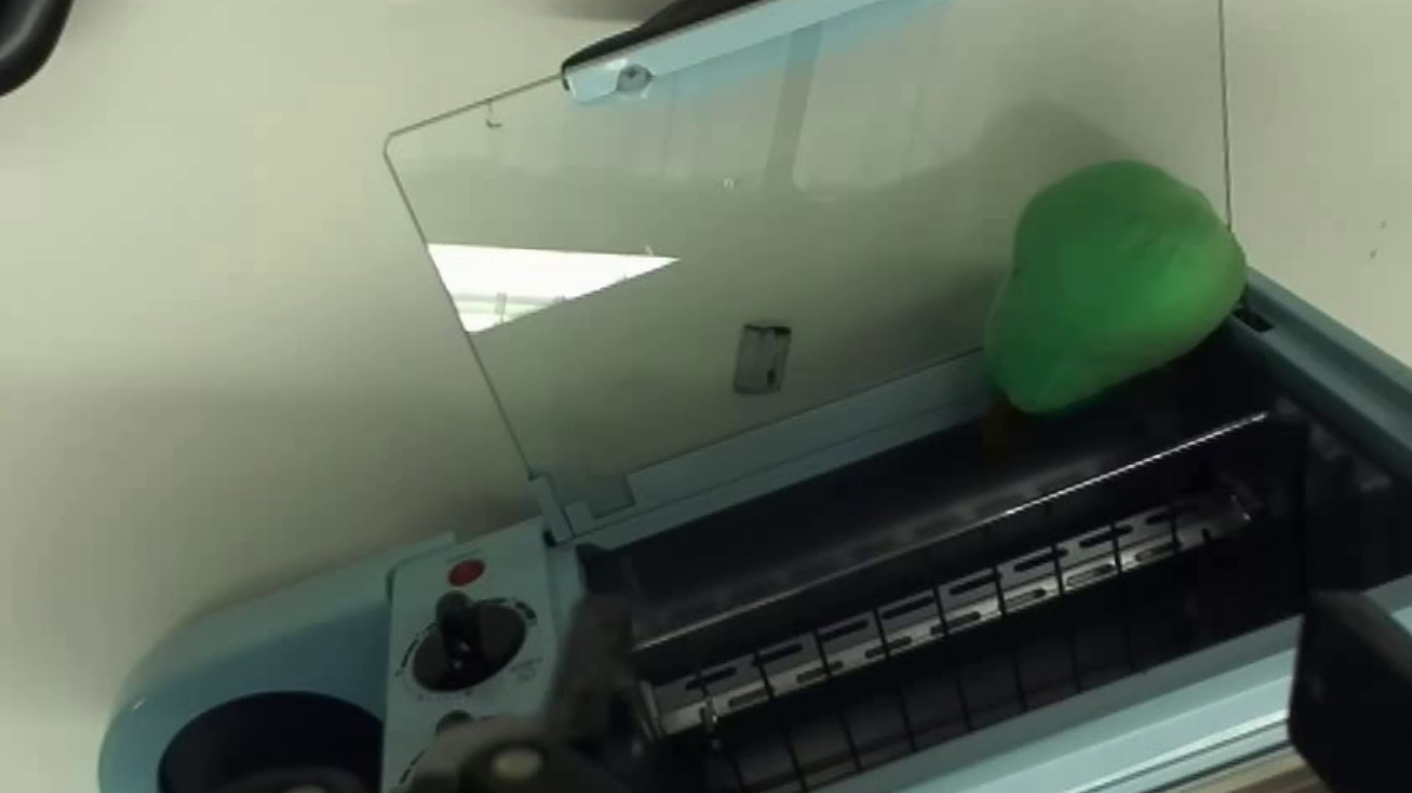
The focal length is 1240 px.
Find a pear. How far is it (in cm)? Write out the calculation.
Location: (1116, 292)
Endpoints: (985, 333), (1222, 217)
Apparent size = sqrt((1222 - 985)^2 + (333 - 217)^2) = 264 px
True size ≈ 7.5 cm
Depth = focal length * true size / apparent size = 1240 * 7.5 / 264 = 35.2 cm
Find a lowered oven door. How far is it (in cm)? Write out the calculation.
Location: (848, 231)
Endpoints: (456, 308), (1220, 28)
Apparent size = sqrt((1220 - 456)^2 + (308 - 28)^2) = 814 px
True size ≈ 27.7 cm
Depth = focal length * true size / apparent size = 1240 * 27.7 / 814 = 42.2 cm
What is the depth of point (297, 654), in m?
0.45
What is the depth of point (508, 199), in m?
0.41
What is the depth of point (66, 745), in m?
0.49
